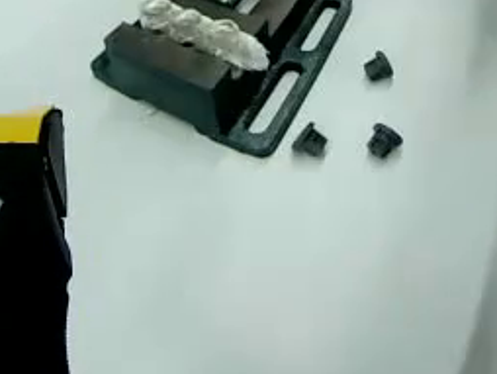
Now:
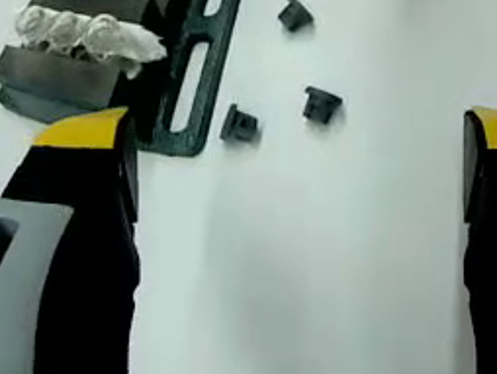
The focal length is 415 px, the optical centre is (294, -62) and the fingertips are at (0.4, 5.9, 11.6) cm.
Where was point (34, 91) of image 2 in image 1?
[142, 63]
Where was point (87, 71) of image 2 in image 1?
[198, 60]
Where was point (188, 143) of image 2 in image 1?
[262, 145]
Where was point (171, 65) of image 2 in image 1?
[264, 80]
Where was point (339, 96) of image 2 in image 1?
[401, 137]
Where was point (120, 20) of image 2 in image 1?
[240, 28]
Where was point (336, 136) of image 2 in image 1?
[392, 168]
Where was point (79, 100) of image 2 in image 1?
[185, 80]
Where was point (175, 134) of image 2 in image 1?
[252, 134]
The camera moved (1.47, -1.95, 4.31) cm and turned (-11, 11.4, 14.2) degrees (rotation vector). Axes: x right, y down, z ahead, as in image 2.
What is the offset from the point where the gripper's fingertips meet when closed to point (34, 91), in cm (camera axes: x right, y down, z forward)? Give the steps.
In image 1: (142, 63)
Lens distortion: too large to triangulate
Depth ≈ 15.8 cm
Right of the camera ≈ -12.3 cm
Down from the camera ≈ 7.2 cm
From the fingertips = (right, down, depth) − fingertips = (-12.3, 7.2, 15.8) − (0.4, 5.9, 11.6) = (-12.7, 1.3, 4.2) cm
Between the fingers? no
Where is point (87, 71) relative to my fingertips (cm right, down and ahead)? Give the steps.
In image 1: (198, 60)
Lens distortion: too large to triangulate
Depth ≈ 16.2 cm
Right of the camera ≈ -9.3 cm
Down from the camera ≈ 6.0 cm
From the fingertips = (right, down, depth) − fingertips = (-9.3, 6.0, 16.2) − (0.4, 5.9, 11.6) = (-9.7, 0.1, 4.6) cm
Between the fingers? no
